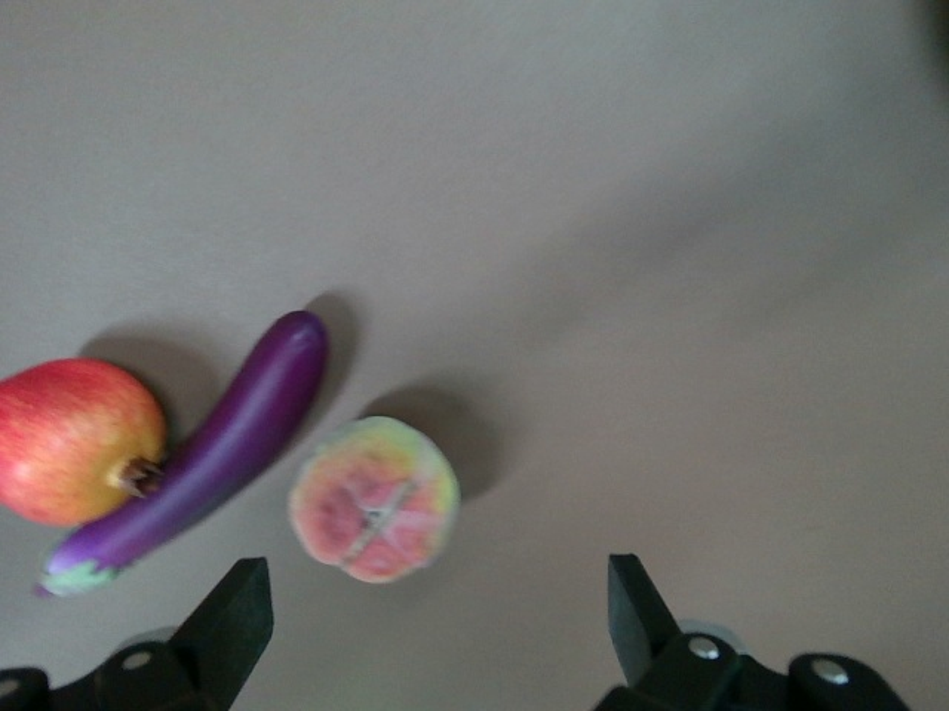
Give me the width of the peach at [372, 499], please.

7.3 cm.

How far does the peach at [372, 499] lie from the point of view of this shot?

24.8 cm.

